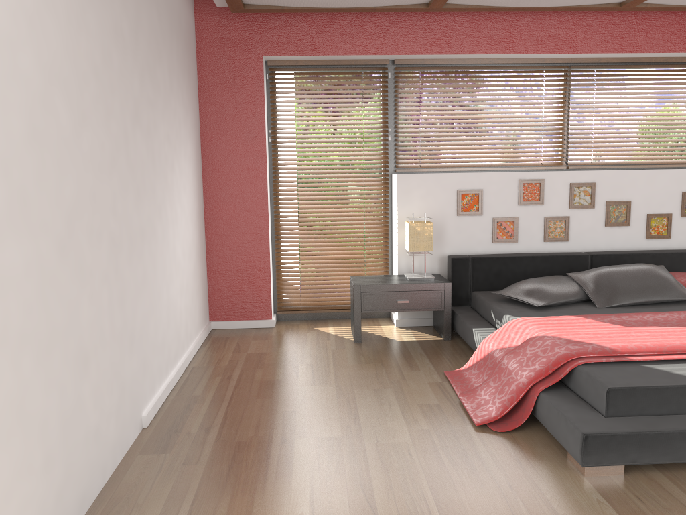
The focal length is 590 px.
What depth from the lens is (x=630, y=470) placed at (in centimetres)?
239

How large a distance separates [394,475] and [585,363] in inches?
41.0

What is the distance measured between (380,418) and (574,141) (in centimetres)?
313

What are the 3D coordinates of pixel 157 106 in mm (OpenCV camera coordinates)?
(-1029, -836, 3288)

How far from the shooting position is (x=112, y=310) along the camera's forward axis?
2.48 m

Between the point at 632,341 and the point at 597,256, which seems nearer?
the point at 632,341

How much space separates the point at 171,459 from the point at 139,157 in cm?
144

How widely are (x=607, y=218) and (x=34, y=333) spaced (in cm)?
422

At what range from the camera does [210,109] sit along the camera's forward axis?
4.53 metres

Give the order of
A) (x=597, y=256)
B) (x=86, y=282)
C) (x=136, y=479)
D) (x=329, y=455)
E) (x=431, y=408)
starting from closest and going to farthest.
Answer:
1. (x=86, y=282)
2. (x=136, y=479)
3. (x=329, y=455)
4. (x=431, y=408)
5. (x=597, y=256)

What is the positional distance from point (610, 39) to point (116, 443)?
444 cm

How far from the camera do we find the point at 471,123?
16.0 ft

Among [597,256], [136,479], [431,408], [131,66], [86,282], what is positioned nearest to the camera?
[86,282]

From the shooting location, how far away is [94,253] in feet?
7.54

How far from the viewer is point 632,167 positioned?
496cm

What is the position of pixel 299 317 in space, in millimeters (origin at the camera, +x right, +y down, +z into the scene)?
(-363, 503, 4989)

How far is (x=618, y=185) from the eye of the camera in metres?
4.67

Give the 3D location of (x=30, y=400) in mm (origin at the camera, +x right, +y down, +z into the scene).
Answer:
(-923, 422, 1755)

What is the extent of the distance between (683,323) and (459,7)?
2.57 metres

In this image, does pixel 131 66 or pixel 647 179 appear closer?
pixel 131 66

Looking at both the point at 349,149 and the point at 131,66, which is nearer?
the point at 131,66

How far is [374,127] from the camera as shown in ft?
15.7

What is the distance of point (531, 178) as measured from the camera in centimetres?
462
